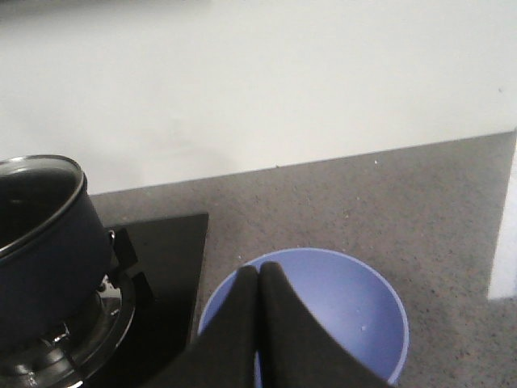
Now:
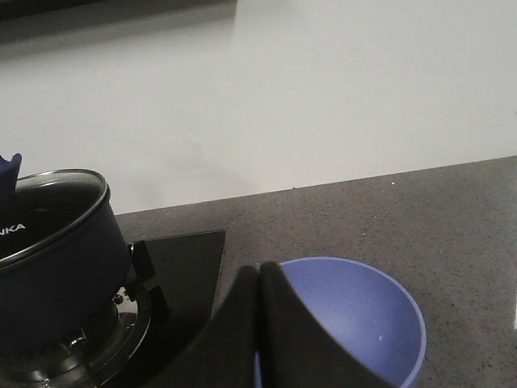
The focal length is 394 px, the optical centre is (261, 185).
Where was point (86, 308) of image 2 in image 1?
[68, 304]
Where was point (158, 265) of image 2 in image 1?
[140, 249]
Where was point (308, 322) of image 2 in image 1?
on the gripper
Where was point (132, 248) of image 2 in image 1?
[112, 236]
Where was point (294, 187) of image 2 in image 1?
[277, 166]
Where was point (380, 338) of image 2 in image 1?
[363, 328]
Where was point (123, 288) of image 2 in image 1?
[105, 277]
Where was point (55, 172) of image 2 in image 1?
[27, 158]
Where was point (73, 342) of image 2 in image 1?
[57, 339]
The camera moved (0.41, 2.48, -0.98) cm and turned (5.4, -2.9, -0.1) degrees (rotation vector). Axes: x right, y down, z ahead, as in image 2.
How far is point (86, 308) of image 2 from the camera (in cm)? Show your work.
In image 1: (68, 304)
Lens distortion: small
Corrected for the turn = (68, 304) rotated by (-5.4, 2.9, 0.1) degrees = (86, 342)
Parallax in y = 342 - 308 = 34 px
Pixels from centre = 342 - 185 = 157 px
Depth = (focal length × move down - pixels from centre × move ahead) / parallax = (394 × 2.48 - 157 × (-0.98)) / 34 = (977.12 - (-153.86)) / 34 = 1130.98 / 34 = 33.3 cm
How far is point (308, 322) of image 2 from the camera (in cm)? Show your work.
In image 1: it moves with the camera, so can't triangulate
Depth by eye ≈ 8.1 cm
